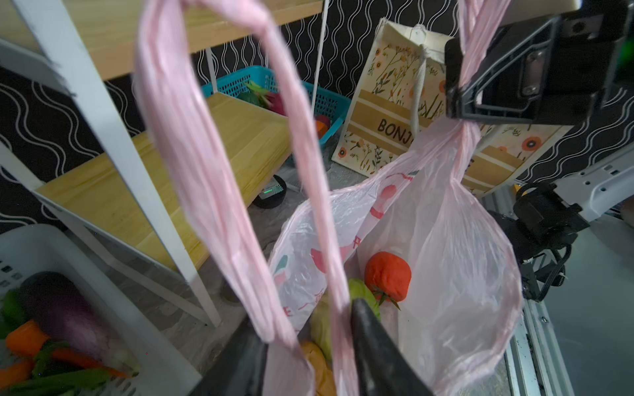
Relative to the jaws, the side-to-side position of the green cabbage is 1.3 centimeters to the right.
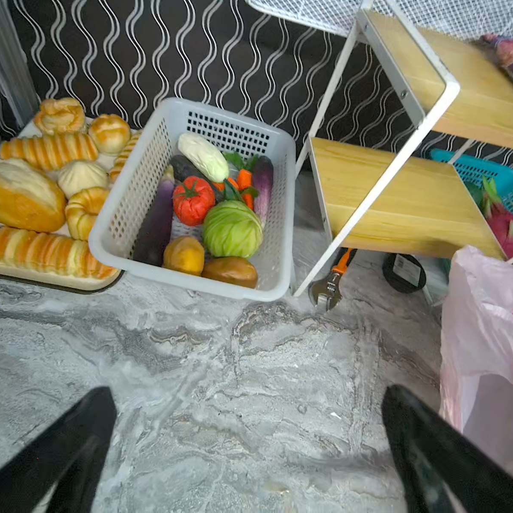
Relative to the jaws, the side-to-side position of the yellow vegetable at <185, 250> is 8.6 centimeters to the left.
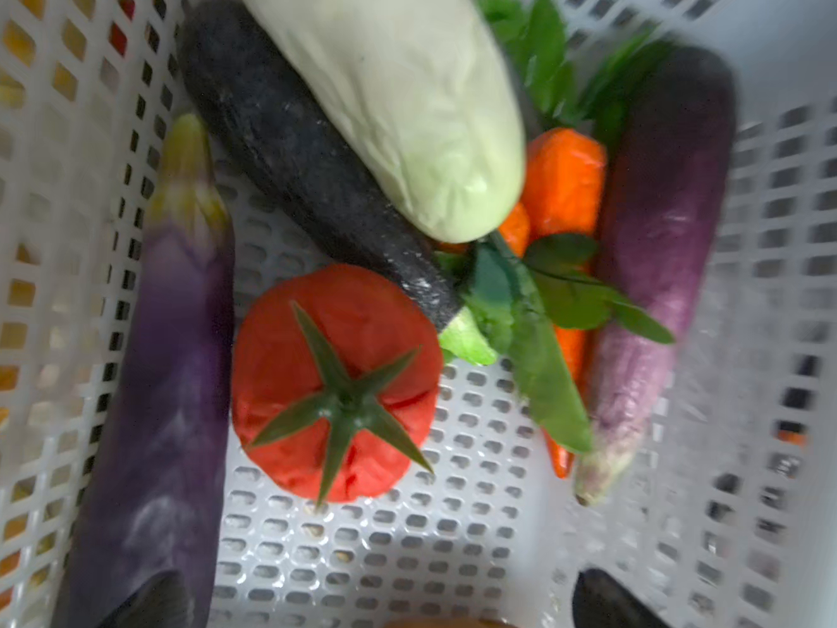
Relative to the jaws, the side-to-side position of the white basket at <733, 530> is 12.1 centimeters to the right.
